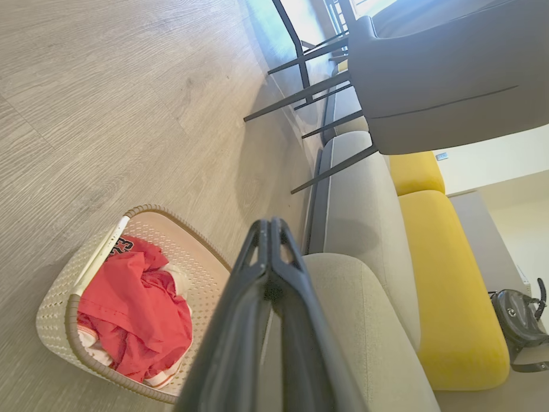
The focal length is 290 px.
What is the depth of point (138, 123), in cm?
65.7
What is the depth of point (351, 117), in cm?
152.2
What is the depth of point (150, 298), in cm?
48.4
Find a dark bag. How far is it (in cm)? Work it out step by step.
Location: (526, 326)
Opposite edges: (520, 292), (544, 370)
Apparent span = √((544 - 520)² + (370 - 292)²) = 82 px
Real span ≈ 42.0 cm
Depth = focal length × real span / apparent span = 290 × 42.0 / 82 = 148.5 cm
